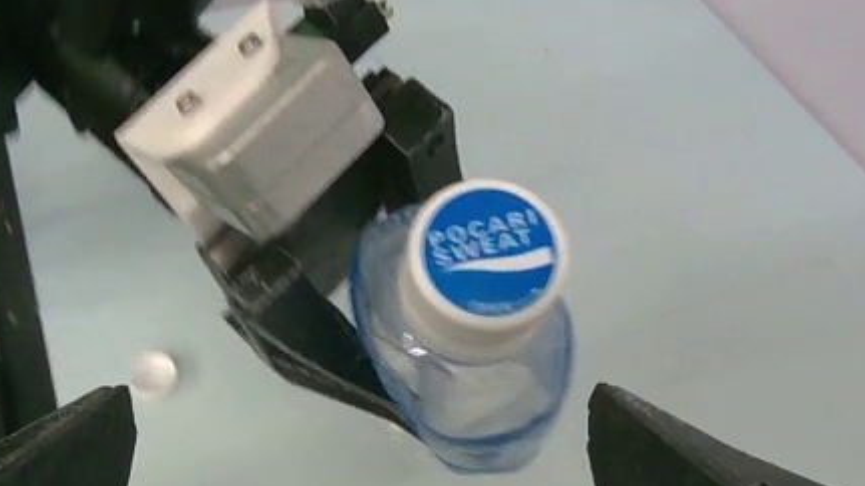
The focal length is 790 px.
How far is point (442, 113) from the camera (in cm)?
23.0
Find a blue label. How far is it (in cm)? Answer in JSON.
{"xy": [490, 254], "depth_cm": 13.4}
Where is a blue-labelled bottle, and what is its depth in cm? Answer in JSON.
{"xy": [464, 326], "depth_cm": 13.3}
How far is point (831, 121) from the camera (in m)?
0.724
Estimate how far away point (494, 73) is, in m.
0.725
